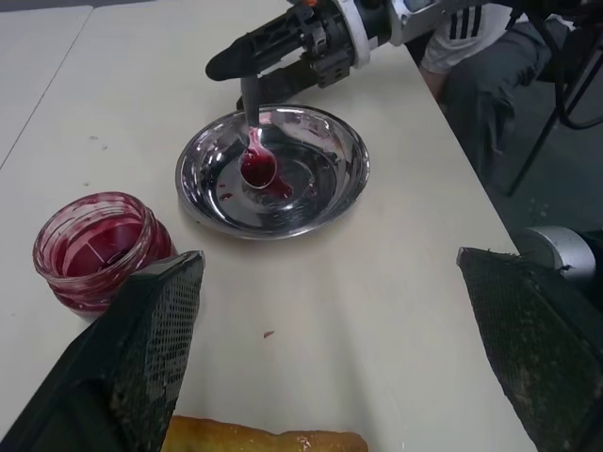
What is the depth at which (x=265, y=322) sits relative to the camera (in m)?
0.224

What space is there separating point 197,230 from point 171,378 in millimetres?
202

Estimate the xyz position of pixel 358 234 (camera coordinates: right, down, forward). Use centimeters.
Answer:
(4.0, 0.3, 26.1)

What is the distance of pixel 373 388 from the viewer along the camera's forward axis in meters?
0.197

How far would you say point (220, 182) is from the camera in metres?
0.290

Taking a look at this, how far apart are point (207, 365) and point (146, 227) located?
0.287ft

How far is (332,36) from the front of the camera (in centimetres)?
27.6

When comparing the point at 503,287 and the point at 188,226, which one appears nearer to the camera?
the point at 503,287

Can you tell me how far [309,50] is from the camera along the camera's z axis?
0.280 meters

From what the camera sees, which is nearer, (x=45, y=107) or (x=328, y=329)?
(x=328, y=329)

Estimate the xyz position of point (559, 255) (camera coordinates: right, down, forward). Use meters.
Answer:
(0.264, 0.027, 0.377)

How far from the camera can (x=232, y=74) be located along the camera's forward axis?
0.895ft

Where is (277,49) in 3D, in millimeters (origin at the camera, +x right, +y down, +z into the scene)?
(-18, -131, 267)

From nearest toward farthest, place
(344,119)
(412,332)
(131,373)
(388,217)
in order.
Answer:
(131,373)
(412,332)
(388,217)
(344,119)

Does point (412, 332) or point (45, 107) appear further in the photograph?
point (45, 107)

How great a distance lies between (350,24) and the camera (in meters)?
0.270

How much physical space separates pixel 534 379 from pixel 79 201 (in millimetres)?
198

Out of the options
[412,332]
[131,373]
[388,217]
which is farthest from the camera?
[388,217]

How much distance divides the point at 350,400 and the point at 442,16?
275mm

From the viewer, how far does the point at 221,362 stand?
0.211 meters

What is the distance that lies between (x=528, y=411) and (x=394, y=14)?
27.8cm

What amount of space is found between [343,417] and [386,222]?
0.133 m

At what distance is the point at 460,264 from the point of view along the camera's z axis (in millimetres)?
104
